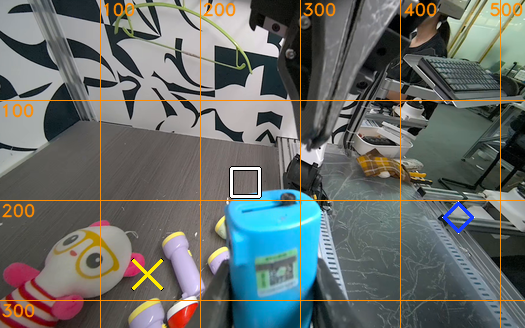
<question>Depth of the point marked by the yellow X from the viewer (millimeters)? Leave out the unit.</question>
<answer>392</answer>
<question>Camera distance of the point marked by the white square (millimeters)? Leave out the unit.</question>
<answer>614</answer>
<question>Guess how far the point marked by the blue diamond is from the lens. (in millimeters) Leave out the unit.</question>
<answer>608</answer>
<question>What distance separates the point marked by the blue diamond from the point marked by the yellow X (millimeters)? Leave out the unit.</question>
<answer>878</answer>
